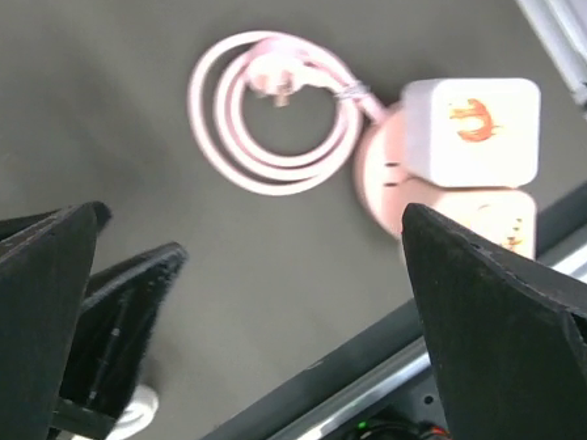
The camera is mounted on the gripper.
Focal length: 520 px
**Question:** For alignment with the coil @ (267, 183), what lateral step should the arm take? Report lengths in cm. Tell me briefly.
**Answer:** Measured left/right from the fingertips, the coil @ (267, 183) sits 0.9 centimeters to the right.

**Question:** How far does the arm still need to advance before the fingertips are even with the coil @ (267, 183)? Report lengths in cm. Tell me briefly.
**Answer:** The approach-axis offset between the TCP and the coil @ (267, 183) is 12.5 centimeters.

